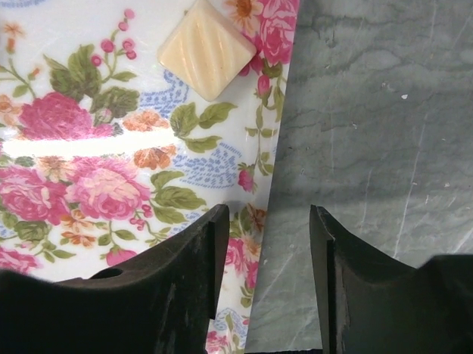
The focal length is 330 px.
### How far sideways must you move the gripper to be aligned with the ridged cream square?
left: 1.9 centimeters

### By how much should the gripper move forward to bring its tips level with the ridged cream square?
1.9 centimeters

